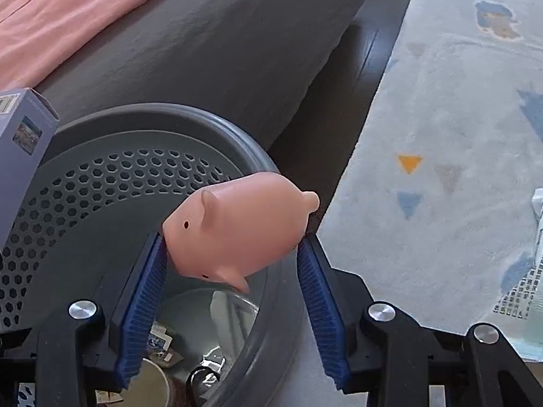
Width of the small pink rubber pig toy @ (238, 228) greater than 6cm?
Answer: no
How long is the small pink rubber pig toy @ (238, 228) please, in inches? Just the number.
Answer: 1.8
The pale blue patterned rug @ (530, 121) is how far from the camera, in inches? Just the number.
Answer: 7.6
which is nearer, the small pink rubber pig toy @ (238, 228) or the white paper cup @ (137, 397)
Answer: small pink rubber pig toy
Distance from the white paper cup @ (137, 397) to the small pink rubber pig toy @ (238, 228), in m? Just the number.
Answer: 0.285
